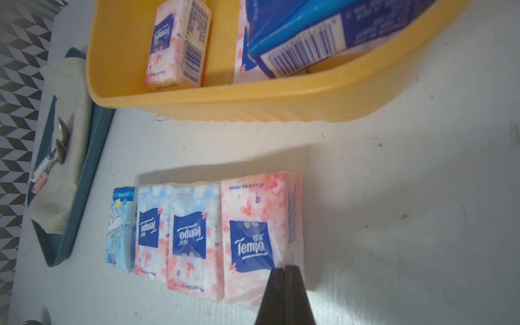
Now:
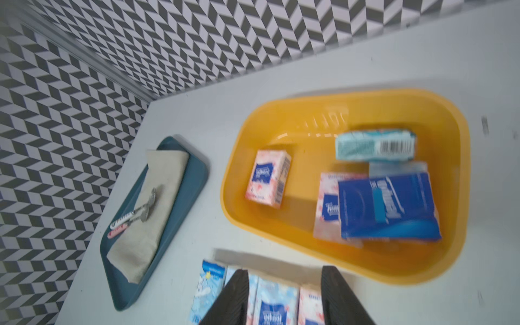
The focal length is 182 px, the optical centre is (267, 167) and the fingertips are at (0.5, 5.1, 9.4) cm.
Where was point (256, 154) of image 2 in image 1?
[155, 14]
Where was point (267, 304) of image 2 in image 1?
[181, 216]
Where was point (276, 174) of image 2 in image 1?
[178, 29]
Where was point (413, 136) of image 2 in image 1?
out of view
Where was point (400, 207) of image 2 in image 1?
out of view
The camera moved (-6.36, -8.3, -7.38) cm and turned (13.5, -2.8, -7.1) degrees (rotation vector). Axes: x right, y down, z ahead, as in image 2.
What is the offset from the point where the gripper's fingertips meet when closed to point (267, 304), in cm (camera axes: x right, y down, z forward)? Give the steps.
In image 1: (181, 216)
Lens distortion: small
Corrected for the turn = (181, 216) rotated by (-13.5, 2.8, 7.1) degrees = (176, 252)
Shift in x = 176 - 267 = -91 px
Pixels from centre = 176 - 267 = -91 px
Depth = (focal length * move right - pixels from centre * move ahead) / shift = (182 * (-6.36) - (-91) * (-7.38)) / (-91) = (-1157.52 - 671.58) / (-91) = -1829.1 / (-91) = 20.1 cm
Right of the camera: about -0.1 cm
Down from the camera: about 14.1 cm
From the fingertips = (right, down, depth) - fingertips = (-0.1, 14.1, 20.1) - (0.5, 5.1, 9.4) = (-0.6, 9.0, 10.7) cm
Is that point where the fingertips would close? no
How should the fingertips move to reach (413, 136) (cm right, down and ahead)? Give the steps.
In image 1: out of view, so can't triangulate
Depth: about 16.6 cm
Right of the camera = (x - centre x) * depth / focal length = (413 - 267) * 16.6 / 182 = 13.3 cm
Down from the camera = (y - centre y) * depth / focal length = (136 - 167) * 16.6 / 182 = -2.8 cm
From the fingertips = (right, down, depth) - fingertips = (13.3, -2.8, 16.6) - (0.5, 5.1, 9.4) = (12.8, -7.9, 7.2) cm
Is that point where the fingertips would close? no
